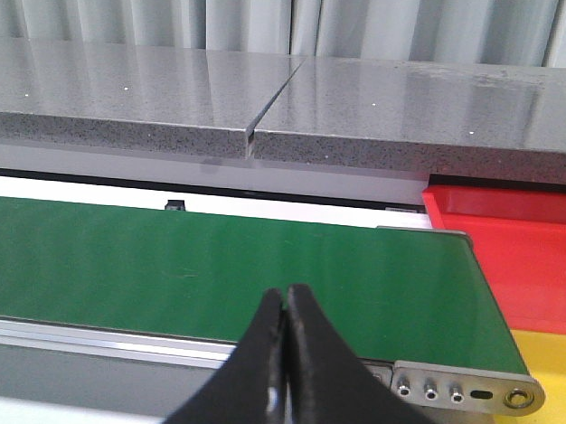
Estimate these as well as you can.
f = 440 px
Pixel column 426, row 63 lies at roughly 100.9 cm from the camera.
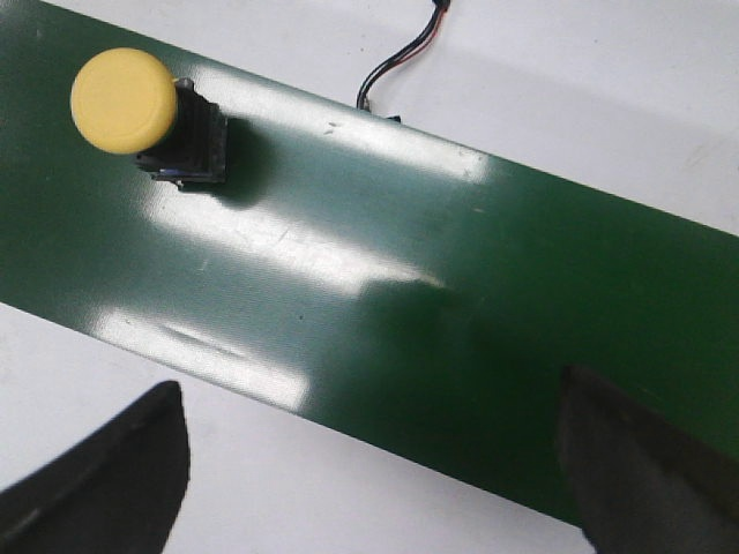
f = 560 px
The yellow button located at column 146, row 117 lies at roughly 20.1 cm from the camera.
